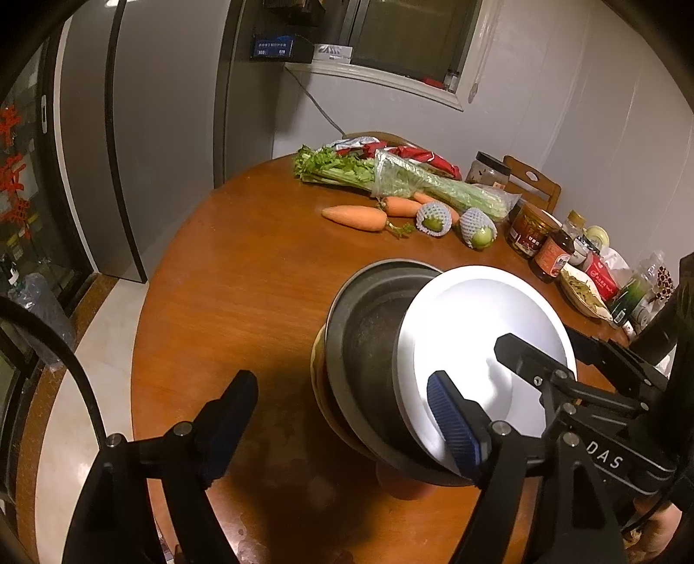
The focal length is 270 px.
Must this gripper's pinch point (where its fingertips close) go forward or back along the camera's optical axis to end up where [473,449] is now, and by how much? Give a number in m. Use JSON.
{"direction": "back", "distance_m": 0.065}

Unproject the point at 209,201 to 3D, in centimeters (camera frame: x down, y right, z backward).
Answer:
(-15.5, -20.6, -34.6)

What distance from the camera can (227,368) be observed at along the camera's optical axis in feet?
0.623

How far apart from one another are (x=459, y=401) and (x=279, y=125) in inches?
57.35

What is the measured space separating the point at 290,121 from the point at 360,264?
122.6 centimetres

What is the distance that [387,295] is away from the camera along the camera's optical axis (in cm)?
19.7

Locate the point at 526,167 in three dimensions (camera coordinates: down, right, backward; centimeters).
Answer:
(-69.4, 93.3, -99.5)

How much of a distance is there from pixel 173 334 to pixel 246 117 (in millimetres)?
958

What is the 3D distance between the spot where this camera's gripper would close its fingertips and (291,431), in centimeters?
7.7

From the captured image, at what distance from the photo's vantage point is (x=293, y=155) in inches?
21.28

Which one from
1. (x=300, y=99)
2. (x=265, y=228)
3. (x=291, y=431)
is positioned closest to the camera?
(x=291, y=431)

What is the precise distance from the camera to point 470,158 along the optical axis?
3.943ft

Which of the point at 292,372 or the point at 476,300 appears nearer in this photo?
the point at 476,300

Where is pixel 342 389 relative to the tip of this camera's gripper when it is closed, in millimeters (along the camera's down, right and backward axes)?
(6, -1, 7)

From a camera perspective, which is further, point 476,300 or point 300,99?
point 300,99

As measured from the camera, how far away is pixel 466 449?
70 millimetres

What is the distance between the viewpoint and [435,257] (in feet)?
1.183

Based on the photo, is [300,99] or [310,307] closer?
[310,307]

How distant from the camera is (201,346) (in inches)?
7.72

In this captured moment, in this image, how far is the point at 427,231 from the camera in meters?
0.399

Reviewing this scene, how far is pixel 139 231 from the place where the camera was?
84.8 cm

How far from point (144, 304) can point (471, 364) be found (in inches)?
11.10

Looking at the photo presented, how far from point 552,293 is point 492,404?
0.404 m

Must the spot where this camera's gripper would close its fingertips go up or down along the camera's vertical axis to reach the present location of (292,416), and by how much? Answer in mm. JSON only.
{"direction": "down", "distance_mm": 47}

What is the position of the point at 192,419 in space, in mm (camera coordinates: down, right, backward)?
(83, -109, -155)

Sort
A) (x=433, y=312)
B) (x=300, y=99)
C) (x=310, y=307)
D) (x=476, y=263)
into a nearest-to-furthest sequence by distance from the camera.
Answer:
(x=433, y=312), (x=310, y=307), (x=476, y=263), (x=300, y=99)

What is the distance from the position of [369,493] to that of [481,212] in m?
0.427
